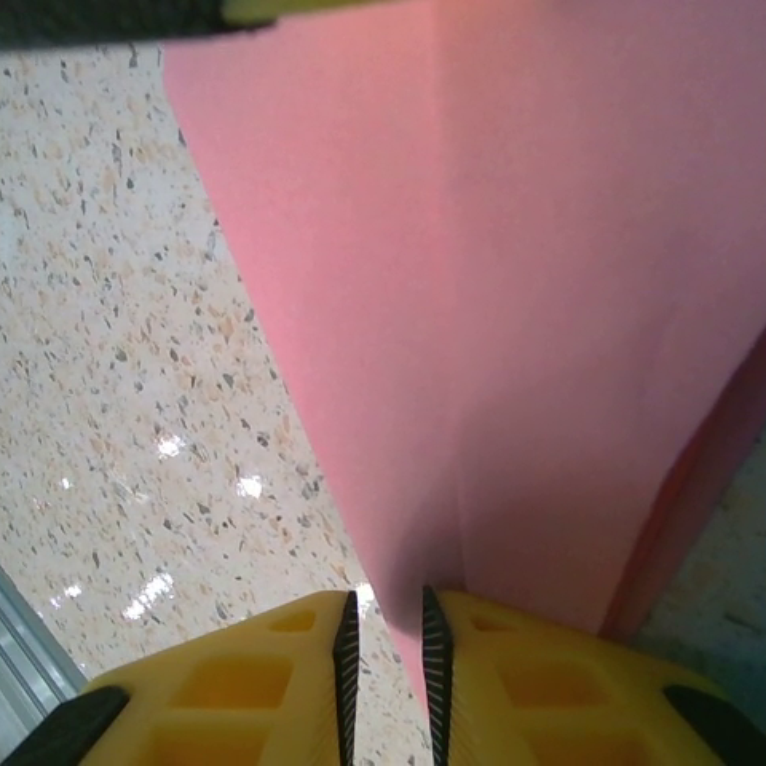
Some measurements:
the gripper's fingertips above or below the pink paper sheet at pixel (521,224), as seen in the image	below
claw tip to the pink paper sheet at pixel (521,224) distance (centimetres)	6.0
